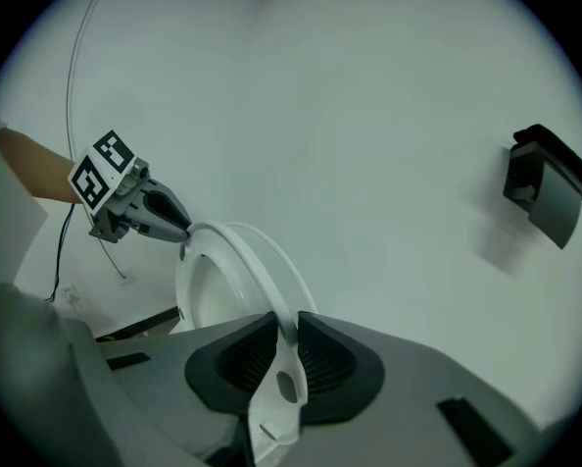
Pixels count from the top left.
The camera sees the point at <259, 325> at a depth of 84 mm.
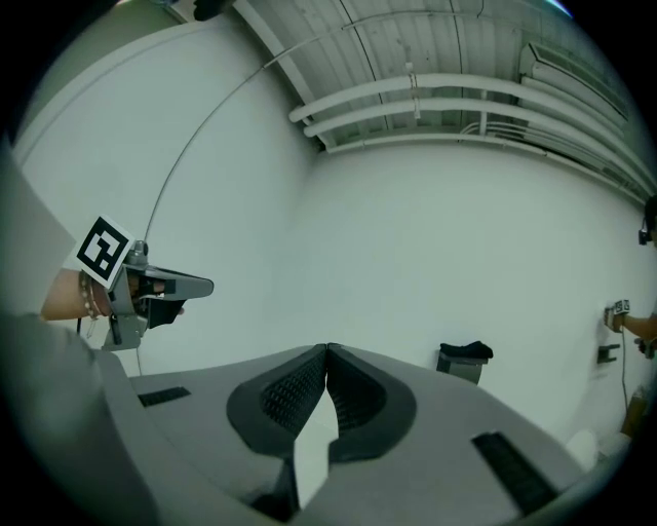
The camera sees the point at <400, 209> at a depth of 871 mm.
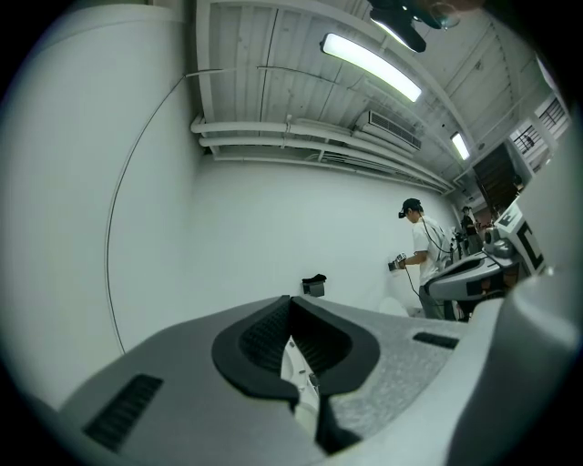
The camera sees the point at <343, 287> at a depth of 1281 mm.
